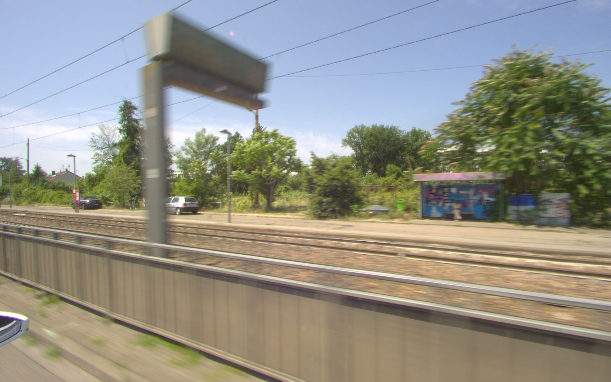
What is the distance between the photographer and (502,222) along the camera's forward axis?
1552 cm

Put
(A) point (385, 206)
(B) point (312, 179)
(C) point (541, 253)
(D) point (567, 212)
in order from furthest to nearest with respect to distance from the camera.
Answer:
(B) point (312, 179) > (A) point (385, 206) > (D) point (567, 212) > (C) point (541, 253)

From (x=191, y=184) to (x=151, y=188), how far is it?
24.9 metres

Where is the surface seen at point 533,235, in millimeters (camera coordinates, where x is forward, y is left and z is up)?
(12479, -9111, -1468)

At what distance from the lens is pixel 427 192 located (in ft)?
58.6

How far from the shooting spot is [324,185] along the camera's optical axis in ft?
64.3

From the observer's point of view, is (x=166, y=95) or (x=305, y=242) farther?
(x=305, y=242)

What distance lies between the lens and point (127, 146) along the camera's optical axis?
52.1 m

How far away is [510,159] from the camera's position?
14.1 metres

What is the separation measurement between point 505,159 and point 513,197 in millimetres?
2218

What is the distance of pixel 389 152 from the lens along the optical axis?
63728 millimetres

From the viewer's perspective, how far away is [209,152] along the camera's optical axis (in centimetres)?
2871

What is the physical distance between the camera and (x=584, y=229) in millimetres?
13632

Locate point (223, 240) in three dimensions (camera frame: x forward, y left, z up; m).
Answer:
(10.82, 2.86, -1.45)

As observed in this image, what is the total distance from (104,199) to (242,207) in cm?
2365

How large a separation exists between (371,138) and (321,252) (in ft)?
200

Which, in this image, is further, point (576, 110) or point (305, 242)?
point (576, 110)

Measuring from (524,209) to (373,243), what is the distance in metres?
10.1

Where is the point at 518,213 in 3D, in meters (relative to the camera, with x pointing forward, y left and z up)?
(15.33, -10.45, -0.77)

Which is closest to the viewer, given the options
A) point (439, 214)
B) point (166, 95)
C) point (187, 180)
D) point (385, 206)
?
point (166, 95)

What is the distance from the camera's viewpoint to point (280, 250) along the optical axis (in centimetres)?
888

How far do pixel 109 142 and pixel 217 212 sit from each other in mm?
45266

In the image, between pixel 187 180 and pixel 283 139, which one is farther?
pixel 187 180
